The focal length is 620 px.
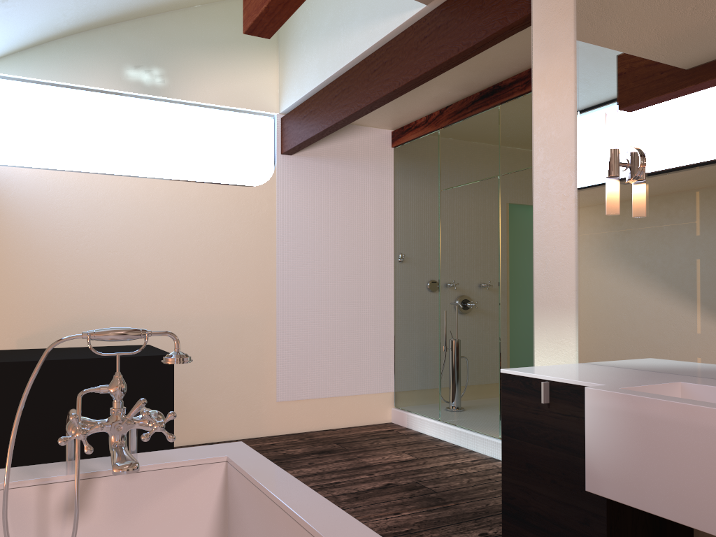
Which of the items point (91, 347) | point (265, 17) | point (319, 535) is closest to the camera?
point (319, 535)

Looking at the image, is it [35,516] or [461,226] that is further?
[461,226]

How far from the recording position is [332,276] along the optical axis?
5.05 meters

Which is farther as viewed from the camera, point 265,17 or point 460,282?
point 460,282

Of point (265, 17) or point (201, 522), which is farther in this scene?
point (265, 17)

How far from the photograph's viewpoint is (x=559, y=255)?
2.28 metres

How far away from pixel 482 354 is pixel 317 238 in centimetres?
163

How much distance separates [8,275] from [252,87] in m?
2.22

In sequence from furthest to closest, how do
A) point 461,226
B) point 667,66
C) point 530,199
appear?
point 461,226
point 530,199
point 667,66

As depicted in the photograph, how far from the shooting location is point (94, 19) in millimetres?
4138

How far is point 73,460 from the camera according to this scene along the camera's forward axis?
1.65 metres

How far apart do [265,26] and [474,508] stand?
96.9 inches

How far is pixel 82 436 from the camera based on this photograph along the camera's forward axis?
130 centimetres

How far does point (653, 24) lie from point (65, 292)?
370 centimetres

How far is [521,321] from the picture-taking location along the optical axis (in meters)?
3.94

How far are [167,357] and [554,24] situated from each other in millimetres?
1886

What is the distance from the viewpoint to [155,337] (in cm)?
440

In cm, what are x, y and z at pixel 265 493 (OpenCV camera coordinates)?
(-21, 45, 140)

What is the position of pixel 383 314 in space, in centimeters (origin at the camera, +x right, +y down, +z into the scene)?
(22, 18, 527)

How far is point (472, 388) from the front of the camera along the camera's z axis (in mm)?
4391

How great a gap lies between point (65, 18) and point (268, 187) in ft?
5.66

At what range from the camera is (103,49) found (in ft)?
14.1

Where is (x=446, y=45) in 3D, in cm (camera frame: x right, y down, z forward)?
(42, -118, 297)
